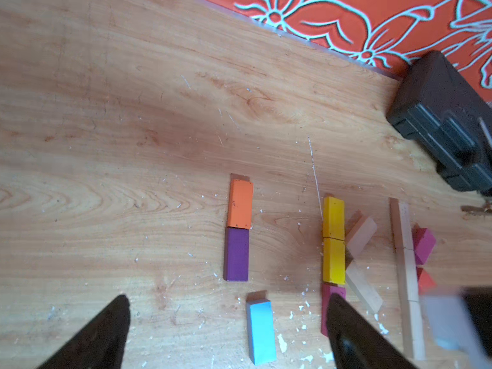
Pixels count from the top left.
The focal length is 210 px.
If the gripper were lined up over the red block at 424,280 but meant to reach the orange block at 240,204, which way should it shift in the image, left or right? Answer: Left
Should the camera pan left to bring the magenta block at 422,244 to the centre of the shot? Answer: No
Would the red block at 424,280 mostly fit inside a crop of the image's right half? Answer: Yes
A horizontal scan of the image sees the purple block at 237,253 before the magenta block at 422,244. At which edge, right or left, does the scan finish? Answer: Right
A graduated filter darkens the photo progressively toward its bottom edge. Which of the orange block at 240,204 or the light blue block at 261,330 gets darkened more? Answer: The light blue block
